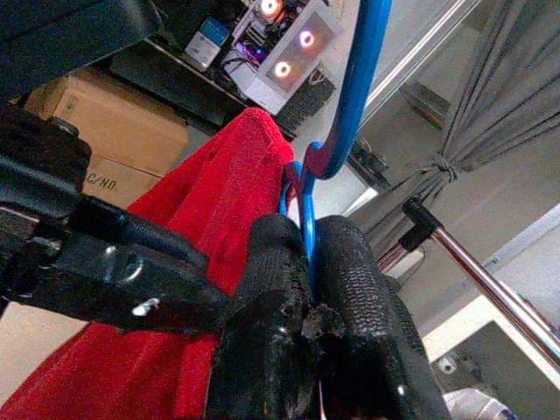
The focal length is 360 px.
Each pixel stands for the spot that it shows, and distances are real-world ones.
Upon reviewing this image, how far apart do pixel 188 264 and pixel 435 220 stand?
45.4 cm

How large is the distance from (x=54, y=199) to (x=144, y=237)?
0.041 m

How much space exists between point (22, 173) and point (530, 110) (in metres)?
1.340

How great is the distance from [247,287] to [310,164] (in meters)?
0.032

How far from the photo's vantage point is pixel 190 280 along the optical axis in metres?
0.121

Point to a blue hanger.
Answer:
[354,83]

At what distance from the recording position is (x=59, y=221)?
0.327 ft

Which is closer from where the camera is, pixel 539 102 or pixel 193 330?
pixel 193 330

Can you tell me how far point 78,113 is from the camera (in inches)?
42.08

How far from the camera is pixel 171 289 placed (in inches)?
4.63

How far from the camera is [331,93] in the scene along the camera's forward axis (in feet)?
4.471

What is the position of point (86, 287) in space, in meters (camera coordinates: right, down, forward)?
(-0.057, 0.025, 0.105)

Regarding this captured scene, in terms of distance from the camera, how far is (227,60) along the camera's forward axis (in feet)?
4.250

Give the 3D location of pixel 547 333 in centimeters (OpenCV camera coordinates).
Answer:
(28.4, 13.7, 37.3)

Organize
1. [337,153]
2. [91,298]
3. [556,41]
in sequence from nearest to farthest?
[337,153] < [91,298] < [556,41]

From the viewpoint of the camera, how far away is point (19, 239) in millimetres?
94

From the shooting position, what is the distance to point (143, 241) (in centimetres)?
13.3

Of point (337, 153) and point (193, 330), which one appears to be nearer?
point (337, 153)
